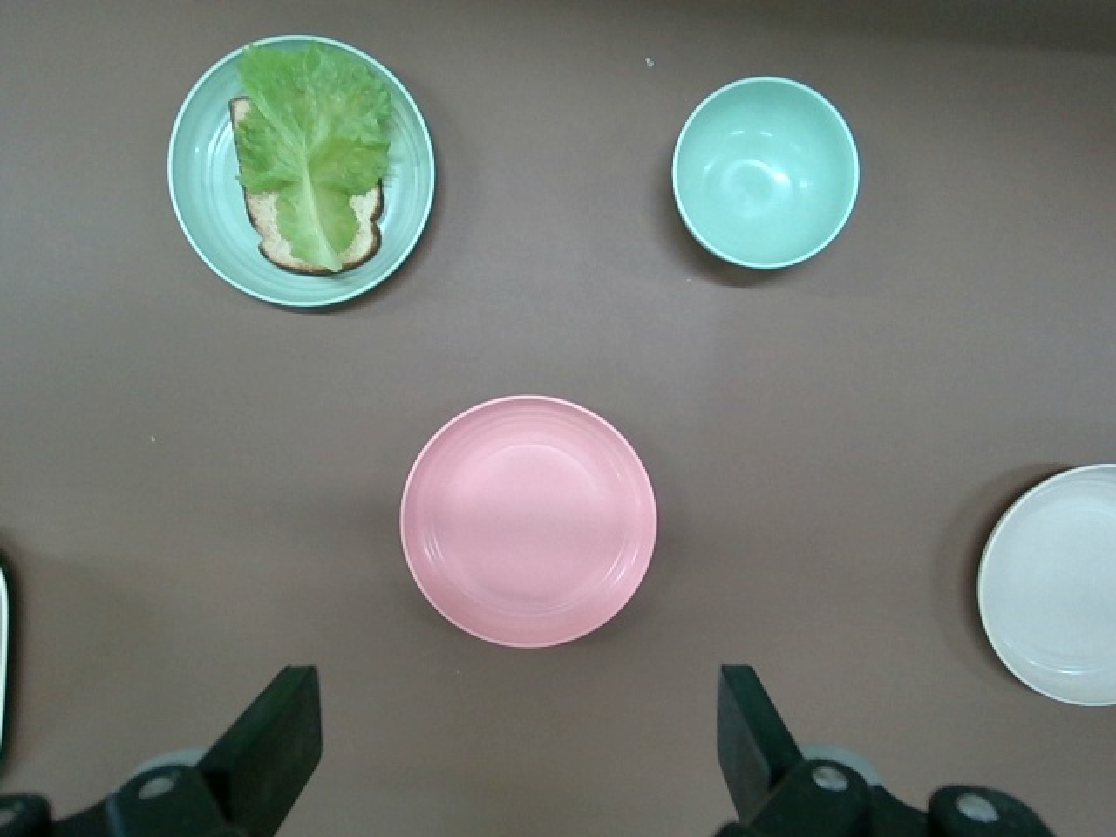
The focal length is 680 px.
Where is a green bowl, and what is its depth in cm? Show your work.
Location: (764, 173)
Opposite edges: (765, 77), (765, 267)
Apparent size = 267 - 77 = 190 px
Real size ≈ 13.7 cm
Distance = focal length * real size / apparent size = 680 * 13.7 / 190 = 49.0 cm
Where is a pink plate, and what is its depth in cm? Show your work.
Location: (529, 501)
Opposite edges: (401, 521), (654, 521)
Apparent size = 654 - 401 = 253 px
Real size ≈ 19.7 cm
Distance = focal length * real size / apparent size = 680 * 19.7 / 253 = 52.9 cm
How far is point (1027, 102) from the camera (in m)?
0.529
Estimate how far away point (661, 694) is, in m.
0.559
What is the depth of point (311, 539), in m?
0.547
